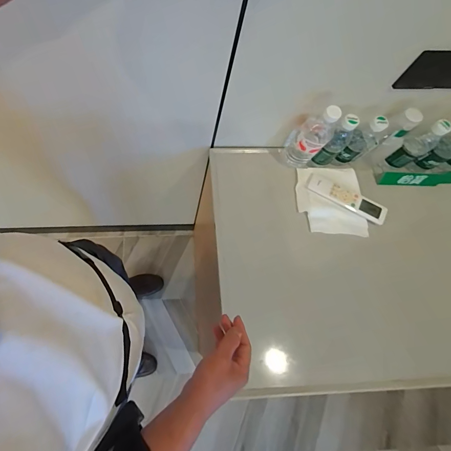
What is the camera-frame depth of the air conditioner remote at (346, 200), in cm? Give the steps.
Edge pixels: (310, 178), (385, 218)
True size parallel to the image plane ≈ 20.7 cm
Size in pixels = sqrt((385 - 310)^2 + (218 - 178)^2) = 85 px
Focal length ≈ 300 px
Distance from the camera = focal length * true size / size in pixels = 300 * 20.7 / 85 = 73.1 cm
